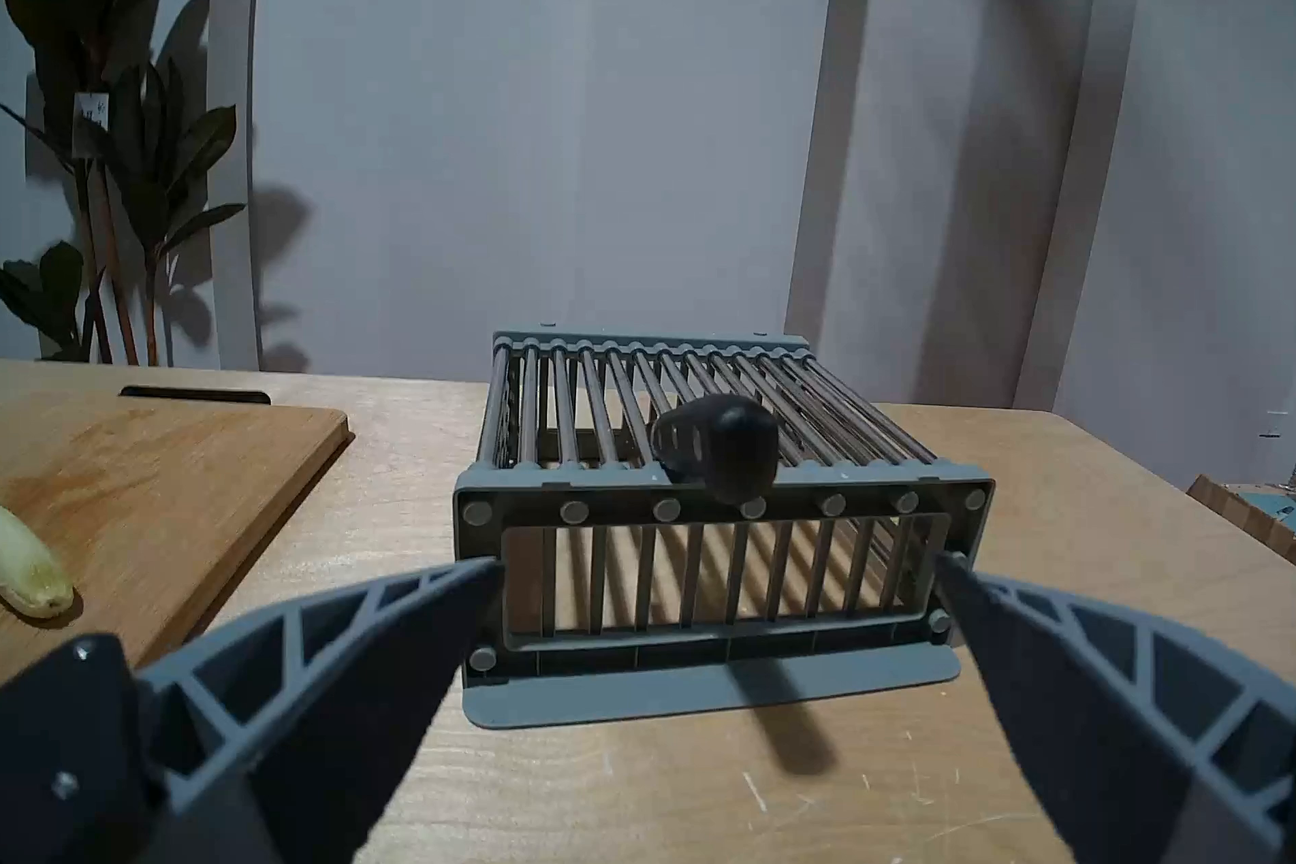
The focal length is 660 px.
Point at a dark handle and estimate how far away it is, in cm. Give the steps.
Pixel: (717, 440)
Edges: (701, 481), (740, 395)
Size in the image = √((740 − 701)² + (481 − 395)²) = 94 px
True size ≈ 2.5 cm
Distance = focal length × true size / size in the image = 660 × 2.5 / 94 = 17.6 cm
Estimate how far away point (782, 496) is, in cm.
25.4
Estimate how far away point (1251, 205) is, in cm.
169.3
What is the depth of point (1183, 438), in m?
1.89
